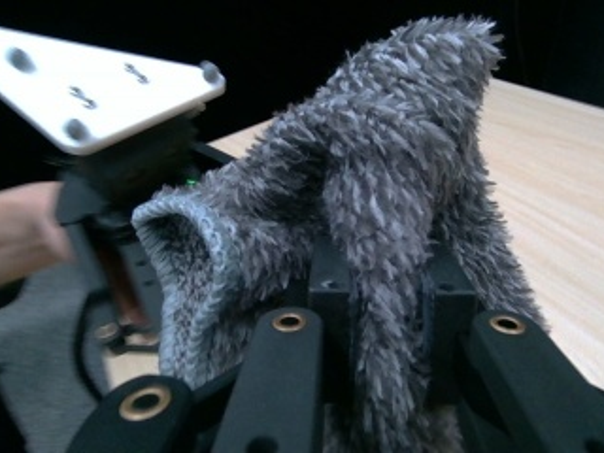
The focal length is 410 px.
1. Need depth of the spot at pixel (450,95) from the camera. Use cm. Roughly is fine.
~8 centimeters
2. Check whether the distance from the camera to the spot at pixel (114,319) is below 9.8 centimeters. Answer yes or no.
No
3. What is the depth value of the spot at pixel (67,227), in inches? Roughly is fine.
~7 inches
